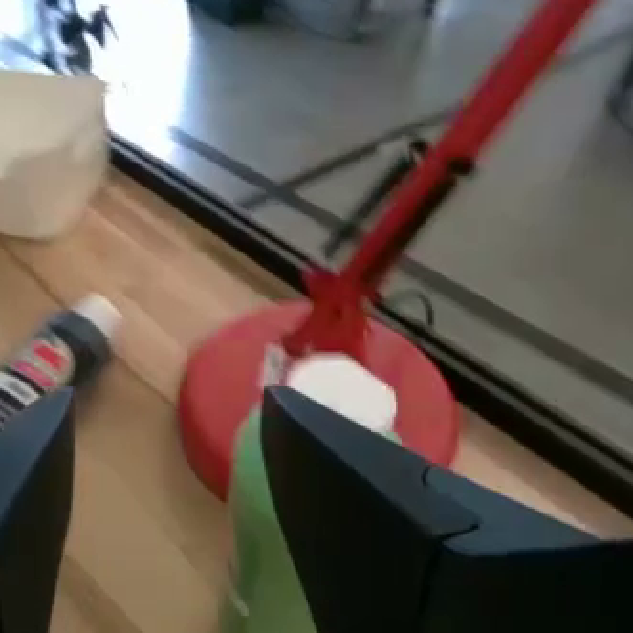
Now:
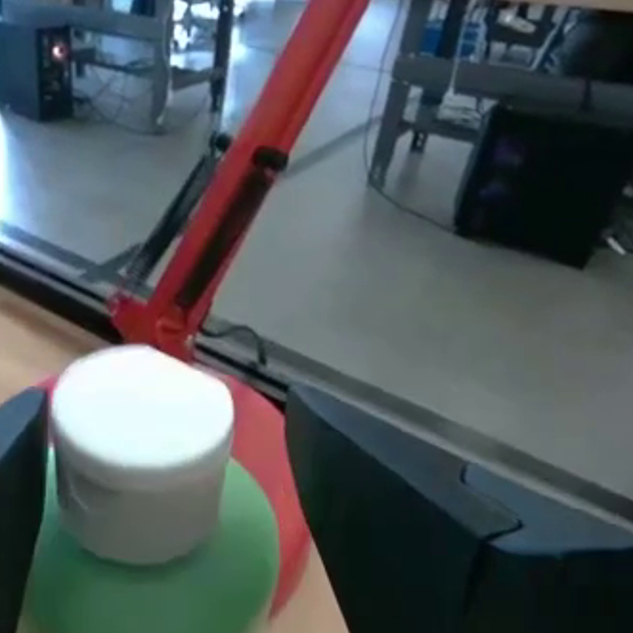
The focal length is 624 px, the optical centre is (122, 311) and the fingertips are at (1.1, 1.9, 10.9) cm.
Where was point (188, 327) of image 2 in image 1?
[369, 299]
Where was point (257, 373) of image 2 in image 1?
[424, 334]
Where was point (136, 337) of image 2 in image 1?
[323, 301]
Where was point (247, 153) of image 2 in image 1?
[443, 162]
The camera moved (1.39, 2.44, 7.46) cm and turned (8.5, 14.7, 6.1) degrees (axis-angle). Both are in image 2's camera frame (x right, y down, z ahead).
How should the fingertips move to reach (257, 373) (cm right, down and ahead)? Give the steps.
Match in image 1: (424, 334)
Lens distortion: small
Without the rotation = (424, 334) rotated by (-8.5, -14.7, -6.1) degrees = (253, 400)
Parallax in y = 400 - 373 = 27 px
Pixels from centre = 400 - 311 = 89 px
Depth = (focal length * move down - pixels from centre * move ahead) / parallax = (624 * 2.44 - 89 * 7.46) / 27 = (1522.56 - 663.94) / 27 = 858.62 / 27 = 31.8 cm
Right of the camera = (x - centre x) * depth / focal length = (257 - 122) * 31.8 / 624 = 6.9 cm
Down from the camera = (y - centre y) * depth / focal length = (373 - 311) * 31.8 / 624 = 3.2 cm
Offset = (right, down, depth) - fingertips = (6.9, 3.2, 31.8) - (1.1, 1.9, 10.9) = (5.8, 1.3, 20.9) cm
Between the fingers? no
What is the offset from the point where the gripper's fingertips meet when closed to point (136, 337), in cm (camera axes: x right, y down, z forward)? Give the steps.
Match in image 1: (323, 301)
Lens distortion: small
Without the rotation = (323, 301) rotated by (-8.5, -14.7, -6.1) degrees = (160, 380)
Parallax in y = 380 - 337 = 43 px
Pixels from centre = 380 - 311 = 69 px
Depth = (focal length * move down - pixels from centre * move ahead) / parallax = (624 * 2.44 - 69 * 7.46) / 43 = (1522.56 - 514.74) / 43 = 1007.82 / 43 = 23.4 cm
Right of the camera = (x - centre x) * depth / focal length = (136 - 122) * 23.4 / 624 = 0.5 cm
Down from the camera = (y - centre y) * depth / focal length = (337 - 311) * 23.4 / 624 = 1.0 cm
Offset = (right, down, depth) - fingertips = (0.5, 1.0, 23.4) - (1.1, 1.9, 10.9) = (-0.6, -0.9, 12.5) cm
Between the fingers? no
